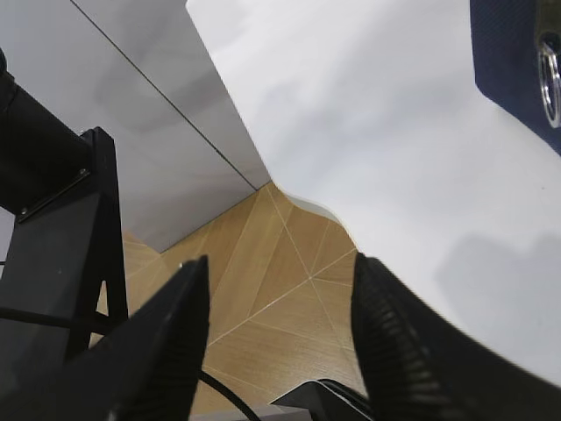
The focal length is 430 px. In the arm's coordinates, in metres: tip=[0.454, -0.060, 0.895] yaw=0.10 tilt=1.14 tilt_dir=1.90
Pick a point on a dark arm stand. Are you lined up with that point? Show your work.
Dark arm stand: at (53, 227)
Going straight down, the gripper lands at: (381, 377)
Gap right in the picture: about -0.298 m
Gap up in the picture: about 0.182 m
Picture right, in the arm's axes = (cos(yaw), sin(yaw)) = (cos(0.10), sin(0.10)) = (0.995, 0.100)
Picture up, in the arm's axes = (-sin(yaw), cos(yaw)) = (-0.100, 0.995)
Move = gap right * picture right + gap up * picture up = -0.298 * (0.995, 0.100) + 0.182 * (-0.100, 0.995) = (-0.315, 0.151) m
Target = tip + move = (0.454, -0.060) + (-0.315, 0.151) = (0.139, 0.091) m
Length of the move = sqrt((-0.315)^2 + 0.151^2) = 0.349 m
Lined up (within 0.02 m)? 0.349 >= 0.02, so no
